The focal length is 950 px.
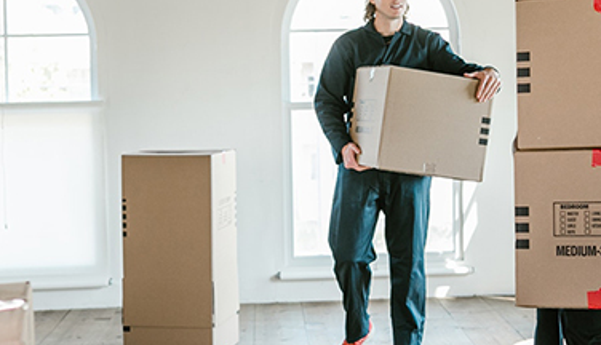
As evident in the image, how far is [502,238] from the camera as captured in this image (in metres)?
5.34

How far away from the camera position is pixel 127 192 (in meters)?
3.86

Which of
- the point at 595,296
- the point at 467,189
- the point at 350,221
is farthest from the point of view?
the point at 467,189

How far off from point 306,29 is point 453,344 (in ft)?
6.50

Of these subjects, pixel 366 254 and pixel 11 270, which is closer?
pixel 366 254

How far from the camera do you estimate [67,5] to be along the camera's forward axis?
5160 mm

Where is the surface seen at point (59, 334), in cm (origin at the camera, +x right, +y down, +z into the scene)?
(-115, 78, 451)

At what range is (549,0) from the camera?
6.89ft

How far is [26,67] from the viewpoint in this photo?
5144 mm

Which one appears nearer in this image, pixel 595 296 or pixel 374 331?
pixel 595 296

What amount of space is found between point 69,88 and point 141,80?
40 centimetres

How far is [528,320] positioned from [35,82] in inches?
113

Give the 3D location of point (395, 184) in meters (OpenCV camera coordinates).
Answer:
(0.35, 0.04, 3.51)

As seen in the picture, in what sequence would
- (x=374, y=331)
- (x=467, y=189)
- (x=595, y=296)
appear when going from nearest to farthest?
(x=595, y=296)
(x=374, y=331)
(x=467, y=189)

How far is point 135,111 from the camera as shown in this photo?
5150 millimetres

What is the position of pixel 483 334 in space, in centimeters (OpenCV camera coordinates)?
(84, 75, 439)

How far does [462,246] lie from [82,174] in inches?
84.2

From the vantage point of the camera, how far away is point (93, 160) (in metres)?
5.16

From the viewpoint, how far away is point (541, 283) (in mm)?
2119

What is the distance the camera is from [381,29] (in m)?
3.59

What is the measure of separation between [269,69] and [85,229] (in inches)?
52.1

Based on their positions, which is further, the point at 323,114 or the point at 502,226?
the point at 502,226

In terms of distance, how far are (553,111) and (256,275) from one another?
10.9 feet
